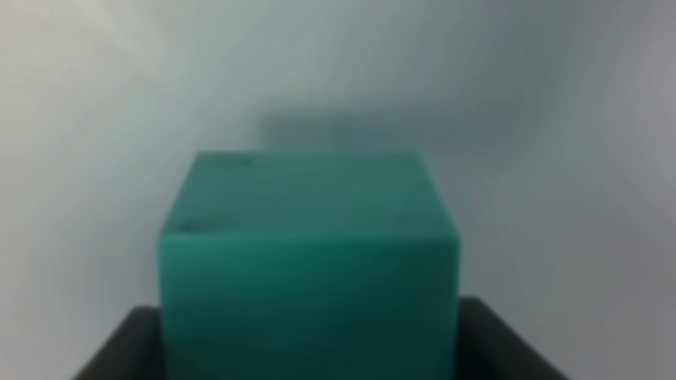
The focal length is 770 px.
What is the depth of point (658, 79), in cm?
17.6
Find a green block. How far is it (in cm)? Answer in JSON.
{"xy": [309, 267], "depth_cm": 10.2}
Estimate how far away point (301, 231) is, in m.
0.103
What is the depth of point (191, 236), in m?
0.101
